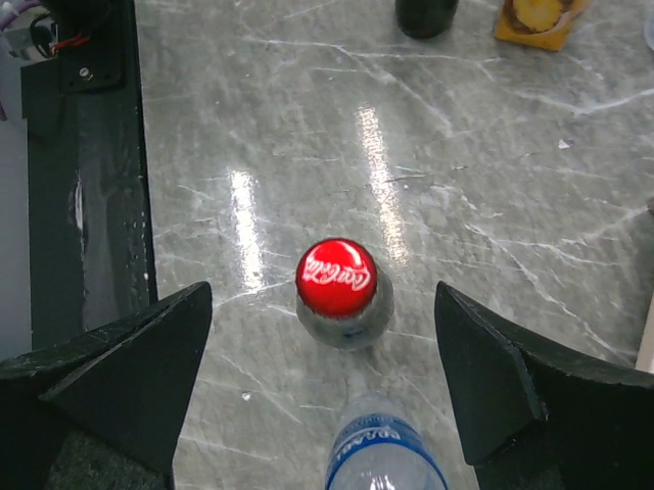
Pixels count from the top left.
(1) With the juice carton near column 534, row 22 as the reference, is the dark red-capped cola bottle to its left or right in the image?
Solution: left
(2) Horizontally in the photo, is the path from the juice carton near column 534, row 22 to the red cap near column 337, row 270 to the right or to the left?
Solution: left
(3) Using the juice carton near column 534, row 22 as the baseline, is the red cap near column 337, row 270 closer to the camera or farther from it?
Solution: closer
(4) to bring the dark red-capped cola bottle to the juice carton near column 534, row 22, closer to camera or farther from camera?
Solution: farther
